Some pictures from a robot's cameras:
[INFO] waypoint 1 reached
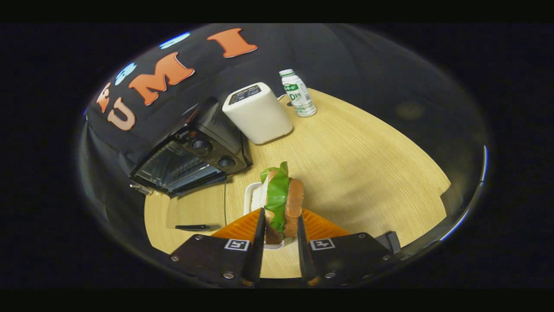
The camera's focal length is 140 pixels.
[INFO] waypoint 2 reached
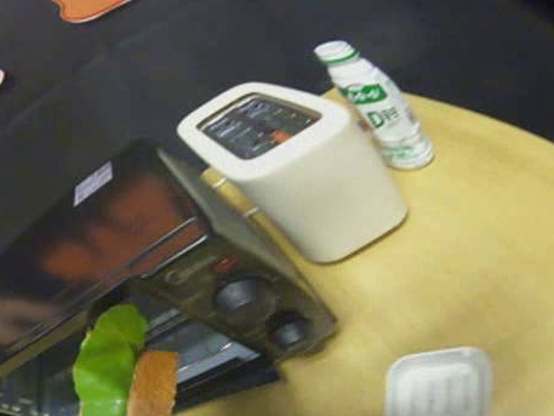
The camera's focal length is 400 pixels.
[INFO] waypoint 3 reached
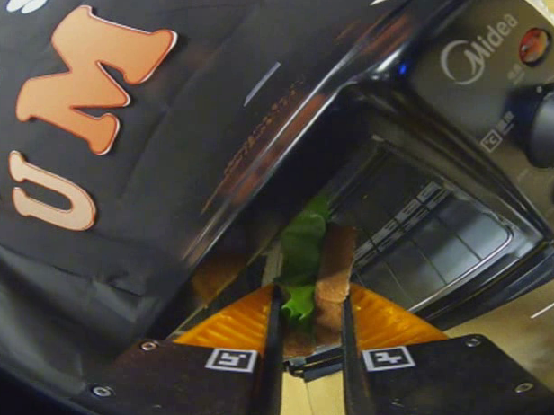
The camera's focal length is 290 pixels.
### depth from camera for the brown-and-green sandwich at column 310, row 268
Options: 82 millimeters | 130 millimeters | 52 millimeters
130 millimeters

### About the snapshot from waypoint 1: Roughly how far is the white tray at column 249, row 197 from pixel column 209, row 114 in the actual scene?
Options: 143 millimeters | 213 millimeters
213 millimeters

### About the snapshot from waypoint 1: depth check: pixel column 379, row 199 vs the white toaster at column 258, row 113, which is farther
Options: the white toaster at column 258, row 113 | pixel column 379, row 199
the white toaster at column 258, row 113

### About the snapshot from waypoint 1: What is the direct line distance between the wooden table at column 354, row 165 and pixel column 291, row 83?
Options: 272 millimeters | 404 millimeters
272 millimeters

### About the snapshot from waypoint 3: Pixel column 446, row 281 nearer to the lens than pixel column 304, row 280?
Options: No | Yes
No

